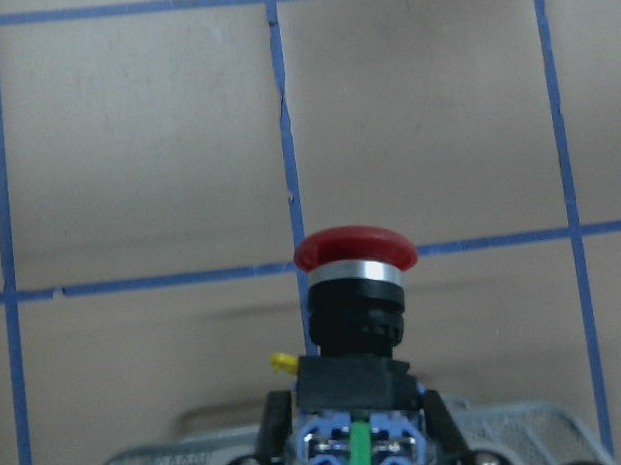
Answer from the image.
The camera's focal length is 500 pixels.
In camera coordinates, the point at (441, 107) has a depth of 46 cm.
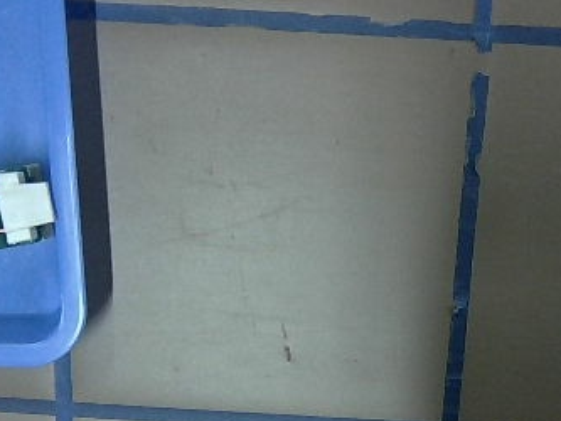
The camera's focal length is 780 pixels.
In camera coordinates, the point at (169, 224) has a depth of 47 cm.
